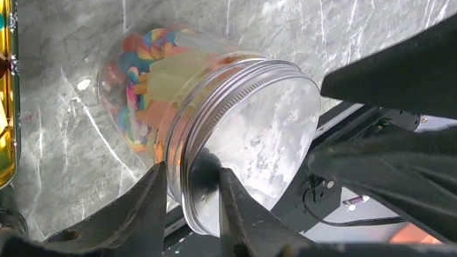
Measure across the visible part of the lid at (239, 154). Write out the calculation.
Actual size ≈ 8.4 cm
Edge pixels: (201, 233), (286, 61)
Size in the image = √((286 − 201)² + (233 − 61)²) = 192 px
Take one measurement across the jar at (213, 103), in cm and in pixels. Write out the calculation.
Actual size ≈ 11.9 cm
Edge pixels: (154, 26), (282, 193)
Size in the image = √((282 − 154)² + (193 − 26)²) = 210 px
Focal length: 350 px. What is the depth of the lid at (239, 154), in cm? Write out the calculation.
Depth = focal length × actual size ÷ size in the image = 350 × 8.4 ÷ 192 = 15.3 cm
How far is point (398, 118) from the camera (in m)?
0.423
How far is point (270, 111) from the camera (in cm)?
14.7
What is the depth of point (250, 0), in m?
0.248
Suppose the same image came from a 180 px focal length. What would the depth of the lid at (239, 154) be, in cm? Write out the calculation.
Depth = focal length × actual size ÷ size in the image = 180 × 8.4 ÷ 192 = 7.9 cm
